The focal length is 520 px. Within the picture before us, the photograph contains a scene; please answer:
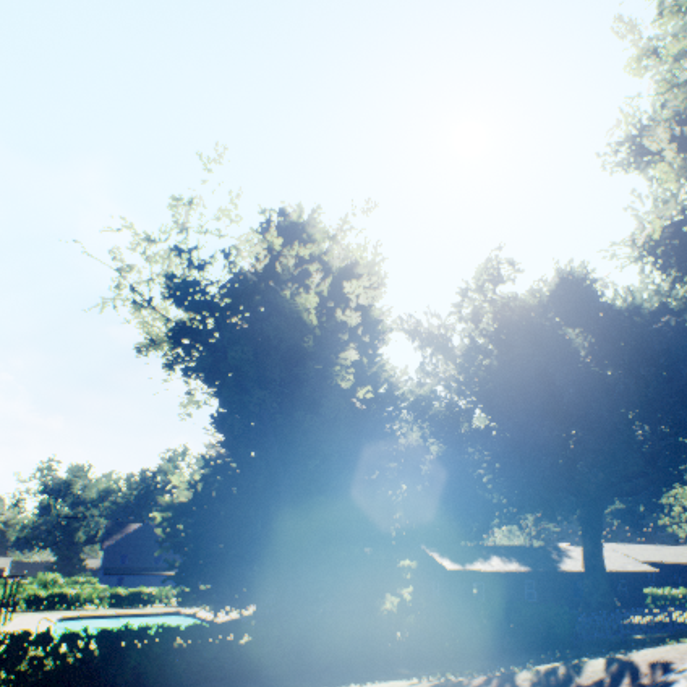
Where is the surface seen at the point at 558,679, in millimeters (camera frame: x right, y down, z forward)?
(4697, 7401, 10038)

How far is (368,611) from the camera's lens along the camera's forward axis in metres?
27.8

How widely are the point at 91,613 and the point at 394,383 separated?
116ft

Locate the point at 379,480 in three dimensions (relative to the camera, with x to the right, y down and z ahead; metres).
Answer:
(2.10, 7.71, 28.00)

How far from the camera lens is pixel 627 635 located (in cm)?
2460

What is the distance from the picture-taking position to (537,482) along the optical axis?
117 ft

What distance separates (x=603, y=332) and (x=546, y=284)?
5.40 metres

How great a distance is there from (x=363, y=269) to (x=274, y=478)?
51.2ft

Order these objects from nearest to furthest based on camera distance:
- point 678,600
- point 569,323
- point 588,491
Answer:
point 569,323 → point 588,491 → point 678,600

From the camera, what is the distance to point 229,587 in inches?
925

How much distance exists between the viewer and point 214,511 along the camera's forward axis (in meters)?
24.6

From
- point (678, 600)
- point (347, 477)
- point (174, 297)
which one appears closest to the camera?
point (174, 297)

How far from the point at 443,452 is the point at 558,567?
46.0ft

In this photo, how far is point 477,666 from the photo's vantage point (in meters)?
17.9

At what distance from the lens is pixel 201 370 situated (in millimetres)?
21312

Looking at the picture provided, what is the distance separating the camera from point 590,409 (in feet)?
113

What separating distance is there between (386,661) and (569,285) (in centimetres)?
2749

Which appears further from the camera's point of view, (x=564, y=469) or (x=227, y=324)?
(x=564, y=469)

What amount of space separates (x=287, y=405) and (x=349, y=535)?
24.3ft

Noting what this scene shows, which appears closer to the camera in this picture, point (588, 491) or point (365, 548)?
point (365, 548)

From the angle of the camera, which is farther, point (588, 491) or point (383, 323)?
point (588, 491)

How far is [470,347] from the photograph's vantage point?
1590 inches

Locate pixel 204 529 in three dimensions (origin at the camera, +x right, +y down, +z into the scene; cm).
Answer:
(-660, 916, 2535)
